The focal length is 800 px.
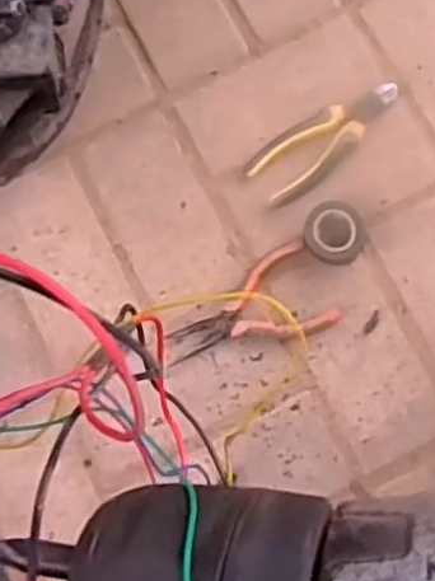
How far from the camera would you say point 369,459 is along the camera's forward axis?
0.670 meters

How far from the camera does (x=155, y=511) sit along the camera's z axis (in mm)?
158

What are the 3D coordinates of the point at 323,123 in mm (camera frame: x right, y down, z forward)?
(94, -148, 708)

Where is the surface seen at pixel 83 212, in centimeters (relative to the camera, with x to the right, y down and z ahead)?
(-12.0, -7.0, 74.3)

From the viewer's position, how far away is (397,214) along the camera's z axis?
0.697m

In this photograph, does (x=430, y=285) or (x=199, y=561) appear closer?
(x=199, y=561)

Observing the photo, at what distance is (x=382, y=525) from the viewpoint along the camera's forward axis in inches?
5.71

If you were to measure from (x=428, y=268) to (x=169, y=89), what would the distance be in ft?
0.959

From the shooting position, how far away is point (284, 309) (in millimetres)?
694

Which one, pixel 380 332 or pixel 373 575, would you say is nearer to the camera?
pixel 373 575

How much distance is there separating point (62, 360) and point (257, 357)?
0.174 m

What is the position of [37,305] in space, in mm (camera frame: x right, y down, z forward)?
(-157, 13, 733)

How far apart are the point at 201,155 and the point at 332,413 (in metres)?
0.261

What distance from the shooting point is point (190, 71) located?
75.6 cm

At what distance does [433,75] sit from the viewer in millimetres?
726

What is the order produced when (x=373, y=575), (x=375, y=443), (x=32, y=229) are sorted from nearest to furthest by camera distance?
(x=373, y=575), (x=375, y=443), (x=32, y=229)

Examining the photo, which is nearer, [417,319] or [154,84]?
[417,319]

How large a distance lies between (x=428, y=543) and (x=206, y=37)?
0.685 m

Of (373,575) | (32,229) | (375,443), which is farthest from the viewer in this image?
(32,229)

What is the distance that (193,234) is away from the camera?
2.381ft

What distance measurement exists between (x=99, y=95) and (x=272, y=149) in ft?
0.563

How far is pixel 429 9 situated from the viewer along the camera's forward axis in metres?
0.742

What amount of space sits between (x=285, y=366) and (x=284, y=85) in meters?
0.257
